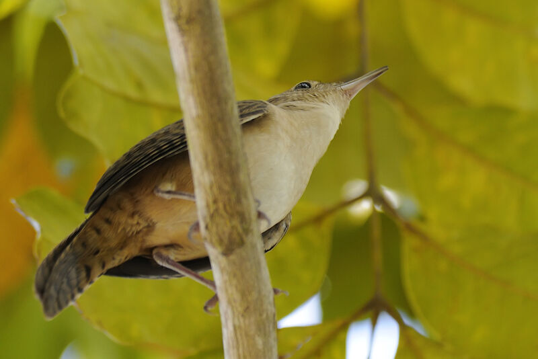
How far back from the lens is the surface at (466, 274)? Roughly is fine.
39 centimeters
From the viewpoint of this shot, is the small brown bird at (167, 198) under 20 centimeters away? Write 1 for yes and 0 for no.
0
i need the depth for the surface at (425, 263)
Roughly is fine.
38 centimeters
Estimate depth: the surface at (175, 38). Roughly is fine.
26 centimeters
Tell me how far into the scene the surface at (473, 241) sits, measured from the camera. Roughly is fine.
39 centimeters
